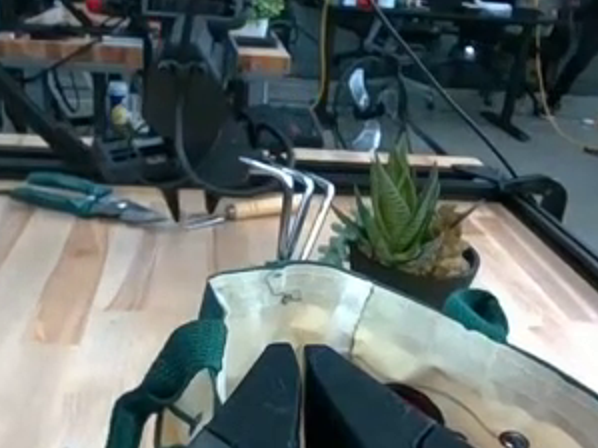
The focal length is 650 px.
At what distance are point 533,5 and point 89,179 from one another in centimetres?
410.7

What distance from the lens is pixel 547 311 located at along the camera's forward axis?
57.6 centimetres

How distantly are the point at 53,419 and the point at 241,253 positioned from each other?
273 millimetres

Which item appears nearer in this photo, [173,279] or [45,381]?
[45,381]

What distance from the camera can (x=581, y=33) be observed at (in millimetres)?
4576

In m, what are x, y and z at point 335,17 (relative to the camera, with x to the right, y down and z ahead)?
(0.212, -1.274, 4.157)

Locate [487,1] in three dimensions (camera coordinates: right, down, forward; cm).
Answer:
(115.1, -137.0, 421.5)

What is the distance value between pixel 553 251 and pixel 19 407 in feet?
1.813

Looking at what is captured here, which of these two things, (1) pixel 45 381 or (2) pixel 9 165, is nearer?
(1) pixel 45 381

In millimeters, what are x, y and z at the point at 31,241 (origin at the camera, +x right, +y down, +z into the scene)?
(-252, 16, 592)

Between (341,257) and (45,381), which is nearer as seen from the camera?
(45,381)

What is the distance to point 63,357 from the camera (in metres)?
0.434

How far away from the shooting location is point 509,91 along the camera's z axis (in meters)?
4.740

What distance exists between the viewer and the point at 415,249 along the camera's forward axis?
49.5 cm

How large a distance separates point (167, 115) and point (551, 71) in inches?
191.07

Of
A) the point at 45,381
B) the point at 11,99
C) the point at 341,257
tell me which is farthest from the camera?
the point at 11,99

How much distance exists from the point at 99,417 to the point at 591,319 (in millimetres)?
418

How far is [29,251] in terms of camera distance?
0.574 m

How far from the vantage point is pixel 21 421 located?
370 mm

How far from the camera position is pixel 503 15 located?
13.510 ft

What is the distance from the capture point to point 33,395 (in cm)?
39.4

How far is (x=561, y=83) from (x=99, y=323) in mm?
4881

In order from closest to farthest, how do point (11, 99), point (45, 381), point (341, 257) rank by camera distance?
point (45, 381), point (341, 257), point (11, 99)
